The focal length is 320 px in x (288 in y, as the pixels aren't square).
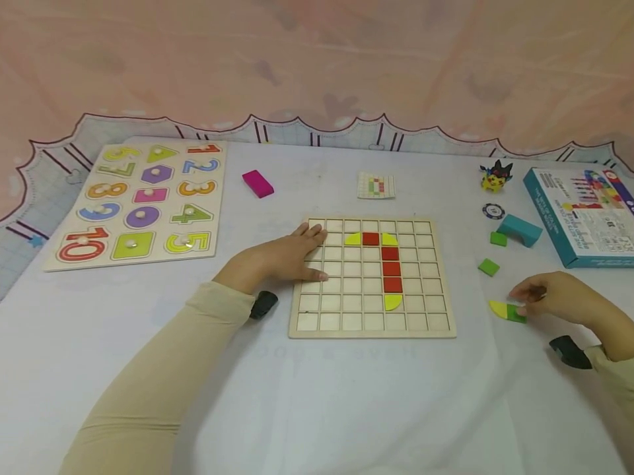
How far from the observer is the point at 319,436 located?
0.350m

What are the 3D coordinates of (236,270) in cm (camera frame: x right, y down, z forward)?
(-9.0, 4.1, 37.8)

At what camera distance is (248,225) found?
0.541 metres

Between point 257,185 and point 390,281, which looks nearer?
point 390,281

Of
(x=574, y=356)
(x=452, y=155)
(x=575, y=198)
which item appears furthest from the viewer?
(x=452, y=155)

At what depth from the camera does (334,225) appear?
1.721 ft

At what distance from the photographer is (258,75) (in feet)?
1.735

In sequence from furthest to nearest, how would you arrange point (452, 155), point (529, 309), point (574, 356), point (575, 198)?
1. point (452, 155)
2. point (575, 198)
3. point (529, 309)
4. point (574, 356)

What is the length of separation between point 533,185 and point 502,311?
29.3cm

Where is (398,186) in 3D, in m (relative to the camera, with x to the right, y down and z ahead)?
(0.152, -0.106, 0.577)

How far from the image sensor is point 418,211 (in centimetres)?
53.9

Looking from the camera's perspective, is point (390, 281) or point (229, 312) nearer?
point (229, 312)

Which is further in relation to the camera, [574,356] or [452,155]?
[452,155]

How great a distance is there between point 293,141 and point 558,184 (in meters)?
0.512

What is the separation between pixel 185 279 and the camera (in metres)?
0.488

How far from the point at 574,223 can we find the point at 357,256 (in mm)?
365

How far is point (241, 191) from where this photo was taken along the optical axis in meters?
0.584

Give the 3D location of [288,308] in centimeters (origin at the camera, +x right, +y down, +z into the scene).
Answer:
(-3.8, 10.7, 44.1)

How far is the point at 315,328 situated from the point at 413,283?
0.514 ft

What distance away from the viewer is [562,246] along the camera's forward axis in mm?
457

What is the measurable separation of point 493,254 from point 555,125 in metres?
0.317

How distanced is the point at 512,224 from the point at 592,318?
0.217 metres

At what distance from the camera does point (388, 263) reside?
0.474 meters
